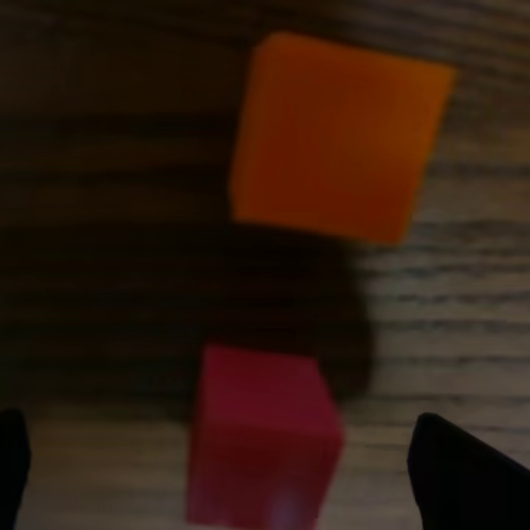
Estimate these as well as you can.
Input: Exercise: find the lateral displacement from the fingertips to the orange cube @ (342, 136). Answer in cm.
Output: Right: 1.8 cm
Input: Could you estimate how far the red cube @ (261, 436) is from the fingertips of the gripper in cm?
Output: About 1.8 cm
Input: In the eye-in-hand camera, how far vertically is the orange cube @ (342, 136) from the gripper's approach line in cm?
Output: Up: 6.2 cm
